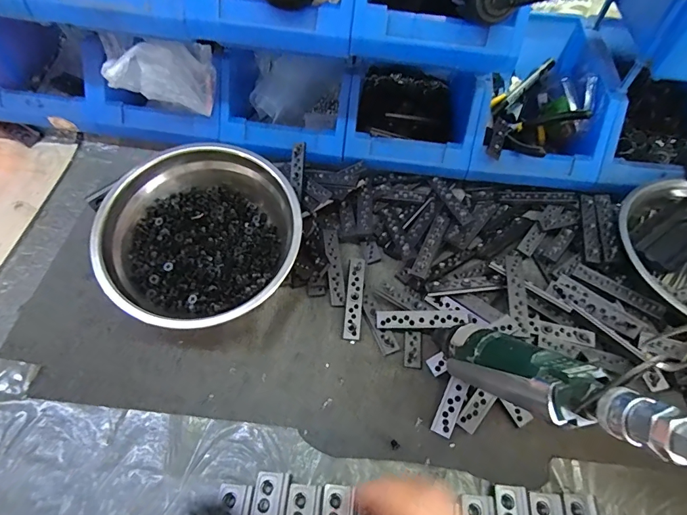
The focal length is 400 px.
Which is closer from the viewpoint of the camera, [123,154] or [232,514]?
[232,514]

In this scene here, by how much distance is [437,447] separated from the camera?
0.350 meters

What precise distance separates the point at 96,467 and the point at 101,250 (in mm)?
190

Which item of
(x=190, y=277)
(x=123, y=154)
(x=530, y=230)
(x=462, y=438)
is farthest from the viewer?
(x=123, y=154)

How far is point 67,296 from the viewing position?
413mm

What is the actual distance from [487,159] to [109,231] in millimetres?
422

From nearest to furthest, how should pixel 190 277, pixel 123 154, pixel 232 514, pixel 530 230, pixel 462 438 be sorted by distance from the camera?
pixel 232 514, pixel 462 438, pixel 190 277, pixel 530 230, pixel 123 154

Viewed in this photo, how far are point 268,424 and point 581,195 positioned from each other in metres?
0.430

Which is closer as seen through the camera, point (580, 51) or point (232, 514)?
point (232, 514)

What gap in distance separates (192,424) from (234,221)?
8.34 inches

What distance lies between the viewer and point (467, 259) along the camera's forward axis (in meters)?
0.454

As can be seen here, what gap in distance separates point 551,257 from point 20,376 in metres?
0.552

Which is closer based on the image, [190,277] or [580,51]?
[190,277]

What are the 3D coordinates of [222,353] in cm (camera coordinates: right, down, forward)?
(-11.7, 9.3, 38.5)

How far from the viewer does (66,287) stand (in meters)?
0.417

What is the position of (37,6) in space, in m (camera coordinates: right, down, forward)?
(-0.293, -0.240, 0.380)

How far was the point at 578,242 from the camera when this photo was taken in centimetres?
46.0

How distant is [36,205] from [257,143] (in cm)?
27.4

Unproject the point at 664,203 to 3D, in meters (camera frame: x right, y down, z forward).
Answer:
(0.387, -0.065, 0.479)

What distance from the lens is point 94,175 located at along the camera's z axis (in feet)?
1.631

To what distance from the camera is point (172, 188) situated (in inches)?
17.09

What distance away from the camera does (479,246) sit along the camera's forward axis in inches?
18.24

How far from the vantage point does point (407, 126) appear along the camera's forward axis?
0.524 meters
